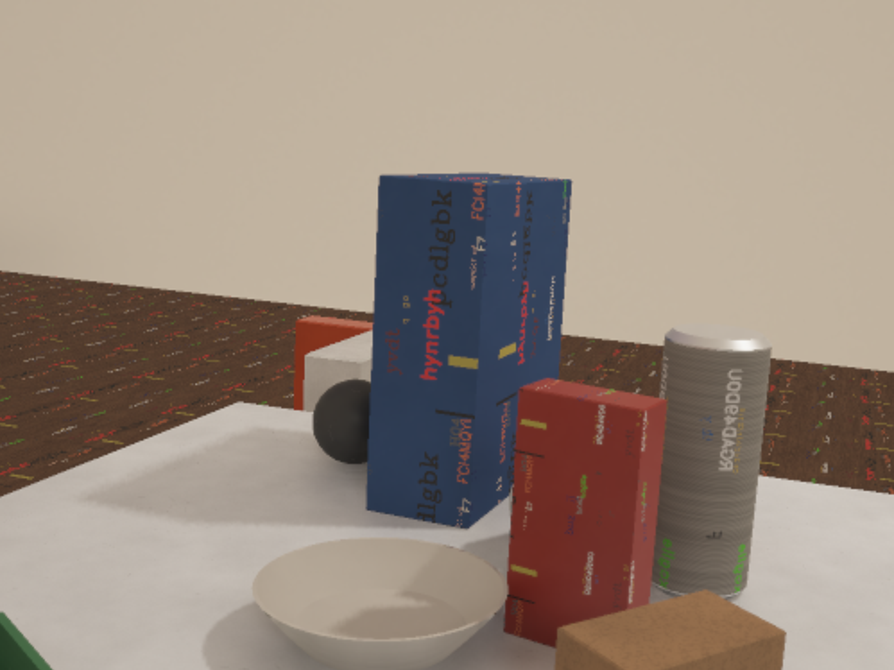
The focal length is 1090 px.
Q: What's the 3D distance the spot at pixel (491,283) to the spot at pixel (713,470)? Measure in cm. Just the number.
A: 17
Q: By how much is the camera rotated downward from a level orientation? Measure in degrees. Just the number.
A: 11
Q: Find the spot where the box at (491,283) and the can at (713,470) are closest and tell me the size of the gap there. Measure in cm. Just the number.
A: 11
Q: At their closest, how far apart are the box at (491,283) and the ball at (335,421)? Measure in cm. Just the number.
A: 2
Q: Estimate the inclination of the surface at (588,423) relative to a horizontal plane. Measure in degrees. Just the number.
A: 90
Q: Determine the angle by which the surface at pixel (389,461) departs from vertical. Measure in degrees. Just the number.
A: 0
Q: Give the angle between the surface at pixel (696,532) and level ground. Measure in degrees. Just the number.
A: 90
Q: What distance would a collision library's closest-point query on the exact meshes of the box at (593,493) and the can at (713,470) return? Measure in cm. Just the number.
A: 6
